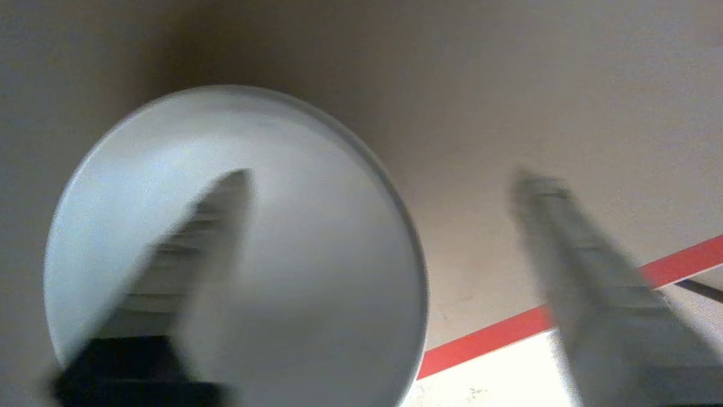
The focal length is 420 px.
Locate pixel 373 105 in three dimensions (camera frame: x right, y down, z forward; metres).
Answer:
(0.005, -0.041, 0.173)

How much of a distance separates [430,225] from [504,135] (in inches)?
1.81

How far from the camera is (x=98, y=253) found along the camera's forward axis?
138 millimetres

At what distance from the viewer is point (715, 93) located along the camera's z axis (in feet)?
0.492

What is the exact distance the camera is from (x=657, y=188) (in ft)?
0.506

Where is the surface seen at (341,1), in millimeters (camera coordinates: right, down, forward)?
(-8, -84, 171)

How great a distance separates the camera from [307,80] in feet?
0.558

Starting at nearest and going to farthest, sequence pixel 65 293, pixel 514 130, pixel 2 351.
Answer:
pixel 65 293 < pixel 514 130 < pixel 2 351

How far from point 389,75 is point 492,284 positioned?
94 millimetres

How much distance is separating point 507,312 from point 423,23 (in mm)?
120

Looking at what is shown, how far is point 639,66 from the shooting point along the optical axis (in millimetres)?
155

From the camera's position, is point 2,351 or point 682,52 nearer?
point 682,52

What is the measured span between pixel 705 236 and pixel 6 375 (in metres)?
0.321

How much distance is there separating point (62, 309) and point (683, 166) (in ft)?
0.721

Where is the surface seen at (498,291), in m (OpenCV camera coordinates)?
(0.054, 0.035, 0.164)

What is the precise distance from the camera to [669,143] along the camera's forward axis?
0.153 m

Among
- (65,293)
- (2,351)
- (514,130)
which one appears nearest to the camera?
(65,293)

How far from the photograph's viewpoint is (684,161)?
0.152 metres

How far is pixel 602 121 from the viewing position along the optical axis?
15.8 cm

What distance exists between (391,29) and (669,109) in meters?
0.109

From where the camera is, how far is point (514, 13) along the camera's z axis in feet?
0.534

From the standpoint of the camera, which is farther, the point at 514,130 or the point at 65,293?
the point at 514,130

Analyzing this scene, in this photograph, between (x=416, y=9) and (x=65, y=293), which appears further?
(x=416, y=9)
